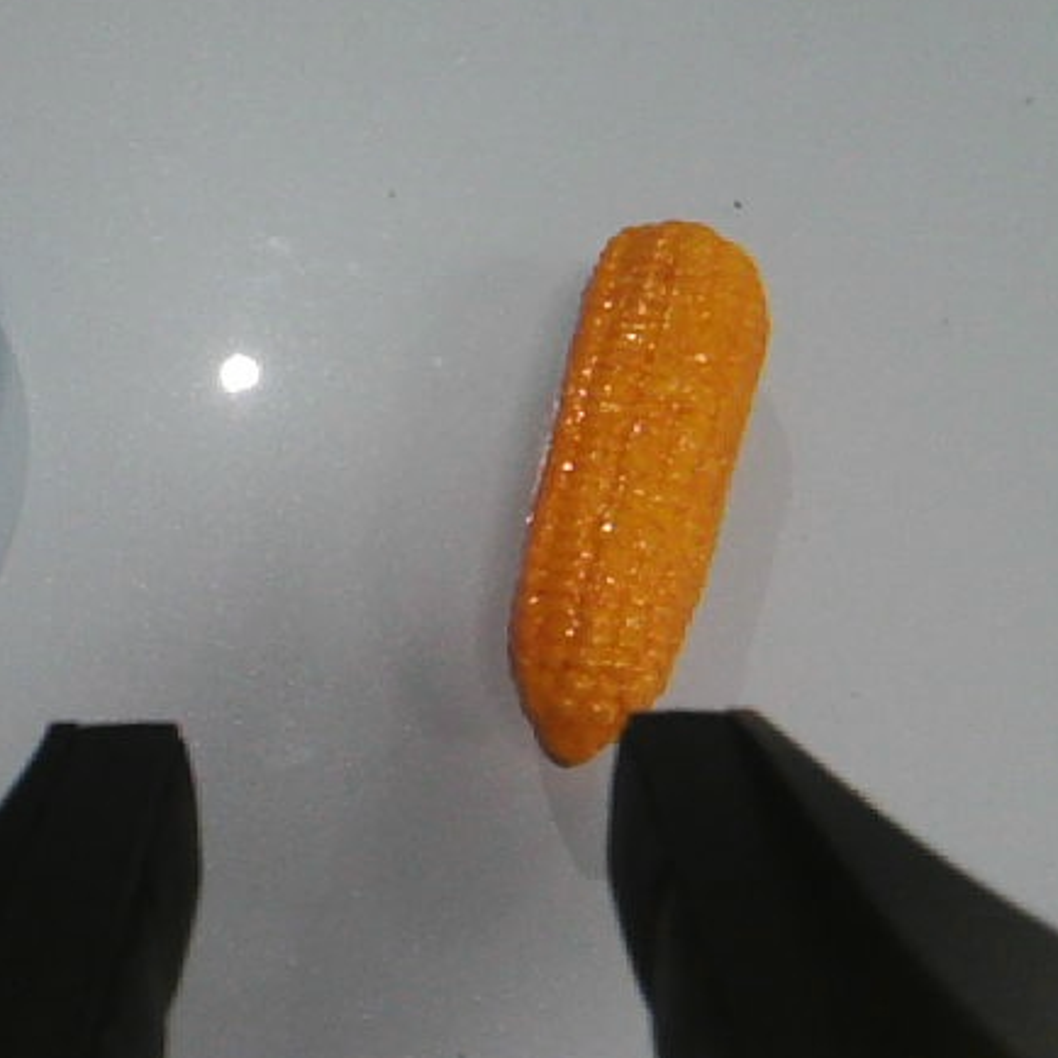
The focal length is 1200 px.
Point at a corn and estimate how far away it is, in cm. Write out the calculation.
Position in the image: (671, 327)
Endpoints: (564, 764), (699, 225)
Size in pixels = sqrt((699 - 564)^2 + (764 - 225)^2) = 556 px
True size ≈ 13.2 cm
Distance = focal length * true size / size in pixels = 1200 * 13.2 / 556 = 28.5 cm
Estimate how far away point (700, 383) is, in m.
0.271
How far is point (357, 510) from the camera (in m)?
0.311
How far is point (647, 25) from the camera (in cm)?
37.6
